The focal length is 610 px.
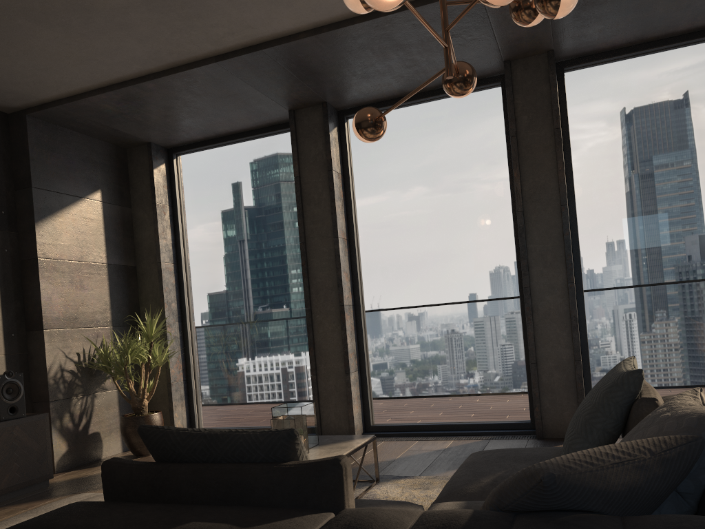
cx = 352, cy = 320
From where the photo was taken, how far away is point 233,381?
6.12 m

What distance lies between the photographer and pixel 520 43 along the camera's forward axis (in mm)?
4526

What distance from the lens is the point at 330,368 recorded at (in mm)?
5448

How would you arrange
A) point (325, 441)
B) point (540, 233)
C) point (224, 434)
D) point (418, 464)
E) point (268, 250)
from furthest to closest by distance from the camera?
point (268, 250)
point (540, 233)
point (418, 464)
point (325, 441)
point (224, 434)

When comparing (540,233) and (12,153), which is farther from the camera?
(12,153)

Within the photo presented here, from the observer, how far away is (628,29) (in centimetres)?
446

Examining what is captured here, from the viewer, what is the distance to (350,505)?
60.4 inches

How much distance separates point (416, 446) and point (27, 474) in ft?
9.60

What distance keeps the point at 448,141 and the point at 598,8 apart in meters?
1.55

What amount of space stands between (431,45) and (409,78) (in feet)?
1.92

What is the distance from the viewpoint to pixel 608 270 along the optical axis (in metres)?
4.86

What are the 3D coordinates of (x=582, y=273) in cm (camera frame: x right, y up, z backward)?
(186, 38, -493)

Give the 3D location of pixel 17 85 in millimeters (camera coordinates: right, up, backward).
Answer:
(-2546, 1787, -4621)

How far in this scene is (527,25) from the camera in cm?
296

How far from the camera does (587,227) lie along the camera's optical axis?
4909mm

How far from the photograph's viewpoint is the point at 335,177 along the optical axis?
213 inches

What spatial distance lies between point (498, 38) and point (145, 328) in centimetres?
368

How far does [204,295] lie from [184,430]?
15.2 ft

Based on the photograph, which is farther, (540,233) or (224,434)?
(540,233)

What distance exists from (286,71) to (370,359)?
2547 millimetres

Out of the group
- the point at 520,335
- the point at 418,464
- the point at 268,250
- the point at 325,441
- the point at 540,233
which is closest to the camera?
the point at 325,441

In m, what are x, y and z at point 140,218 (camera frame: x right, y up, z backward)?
(-2.15, 1.03, -6.16)

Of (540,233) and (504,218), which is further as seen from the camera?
(504,218)
